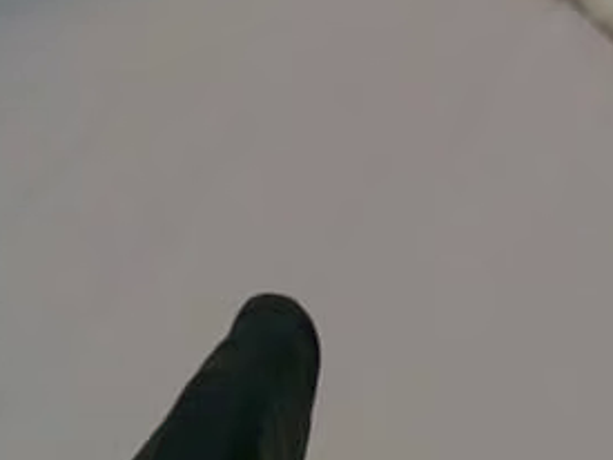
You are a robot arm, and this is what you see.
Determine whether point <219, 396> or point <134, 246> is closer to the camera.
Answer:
Closer: point <219, 396>
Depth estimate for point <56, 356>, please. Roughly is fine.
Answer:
I'd say 57 cm.
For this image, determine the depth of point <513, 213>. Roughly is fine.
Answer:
The camera is 57 cm from point <513, 213>.
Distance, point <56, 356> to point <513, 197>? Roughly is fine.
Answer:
Around 30 cm.
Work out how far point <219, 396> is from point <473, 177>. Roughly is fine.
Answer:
That's roughly 54 cm.
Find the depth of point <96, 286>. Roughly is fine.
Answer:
Estimated at 60 cm.
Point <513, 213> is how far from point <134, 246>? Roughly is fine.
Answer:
About 25 cm.
